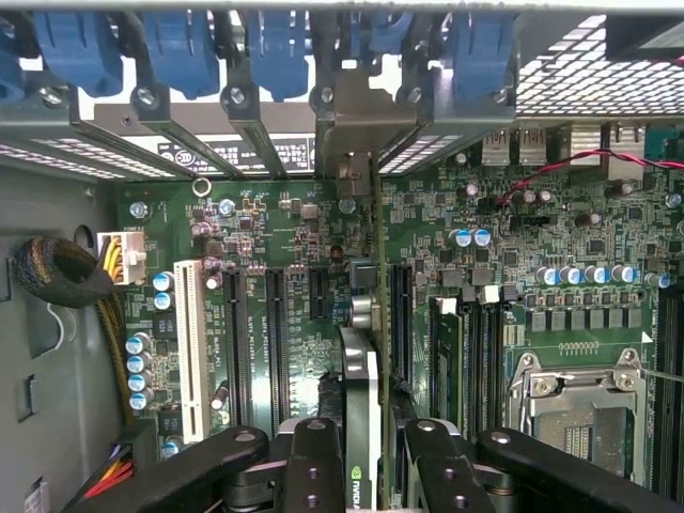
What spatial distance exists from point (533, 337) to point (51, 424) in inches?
8.66

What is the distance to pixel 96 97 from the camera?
3.57 inches

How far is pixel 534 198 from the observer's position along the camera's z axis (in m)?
0.201

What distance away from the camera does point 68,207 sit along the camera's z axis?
0.566 ft

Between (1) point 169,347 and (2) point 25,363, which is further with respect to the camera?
(1) point 169,347

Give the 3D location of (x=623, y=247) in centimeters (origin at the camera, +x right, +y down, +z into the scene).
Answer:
(14.8, -0.7, 21.8)

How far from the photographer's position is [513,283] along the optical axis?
0.706 ft

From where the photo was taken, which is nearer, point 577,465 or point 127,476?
point 577,465

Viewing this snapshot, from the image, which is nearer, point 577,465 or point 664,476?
point 577,465

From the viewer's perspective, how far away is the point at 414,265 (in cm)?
21.1

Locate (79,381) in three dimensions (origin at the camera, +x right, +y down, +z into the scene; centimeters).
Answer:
(-11.1, 5.1, 17.7)

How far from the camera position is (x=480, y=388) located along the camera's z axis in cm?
21.6

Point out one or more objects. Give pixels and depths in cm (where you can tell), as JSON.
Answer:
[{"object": "processor socket", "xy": [577, 410], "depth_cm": 21.9}, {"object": "gpu", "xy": [362, 369]}, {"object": "blue retainer clips", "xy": [273, 48], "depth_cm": 8.1}, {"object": "green motherboard", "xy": [290, 214], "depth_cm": 20.6}]

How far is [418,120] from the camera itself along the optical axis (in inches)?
4.02

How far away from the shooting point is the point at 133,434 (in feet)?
0.633

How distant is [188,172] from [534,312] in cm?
18.0

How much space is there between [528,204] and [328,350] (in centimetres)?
12.4

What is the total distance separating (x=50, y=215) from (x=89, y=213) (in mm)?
27
